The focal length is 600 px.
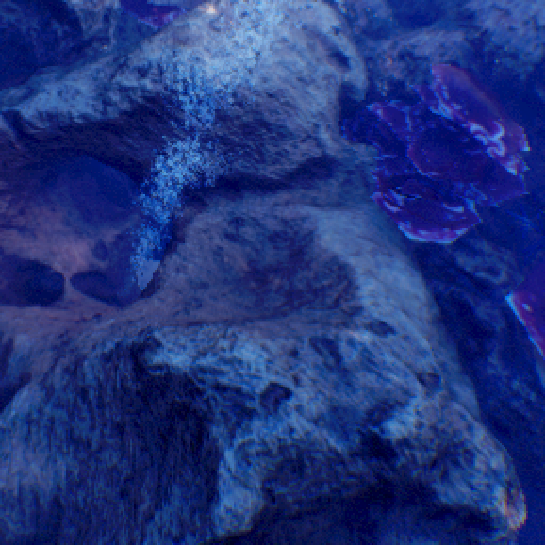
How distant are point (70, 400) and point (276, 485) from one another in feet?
4.38

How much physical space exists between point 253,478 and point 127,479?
32.1 inches

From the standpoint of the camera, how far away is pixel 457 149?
509 cm

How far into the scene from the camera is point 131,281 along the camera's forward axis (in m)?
6.28

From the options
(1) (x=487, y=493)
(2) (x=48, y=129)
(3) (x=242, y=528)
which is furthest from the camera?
(2) (x=48, y=129)

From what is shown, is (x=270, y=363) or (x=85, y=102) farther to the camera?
(x=85, y=102)

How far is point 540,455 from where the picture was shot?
5.39 m

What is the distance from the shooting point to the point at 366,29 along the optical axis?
593 cm

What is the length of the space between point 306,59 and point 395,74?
142 cm

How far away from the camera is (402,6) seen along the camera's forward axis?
20.6ft

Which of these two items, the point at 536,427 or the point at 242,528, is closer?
the point at 242,528

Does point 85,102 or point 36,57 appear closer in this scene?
point 85,102

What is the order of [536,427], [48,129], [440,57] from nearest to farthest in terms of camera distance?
[48,129] < [536,427] < [440,57]

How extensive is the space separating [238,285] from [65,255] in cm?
190

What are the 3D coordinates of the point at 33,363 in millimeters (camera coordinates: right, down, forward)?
(-1696, 619, 4237)

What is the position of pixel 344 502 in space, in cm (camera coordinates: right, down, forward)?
(36, 124, 386)

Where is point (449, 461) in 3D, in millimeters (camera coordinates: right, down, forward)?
(1000, 1053, 4126)

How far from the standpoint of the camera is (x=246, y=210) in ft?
16.2

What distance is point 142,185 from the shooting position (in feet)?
17.4

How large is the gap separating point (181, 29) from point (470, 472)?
11.7ft

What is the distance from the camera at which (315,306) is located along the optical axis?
14.2 ft

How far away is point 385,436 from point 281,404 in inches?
24.1

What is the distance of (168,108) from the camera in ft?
14.6
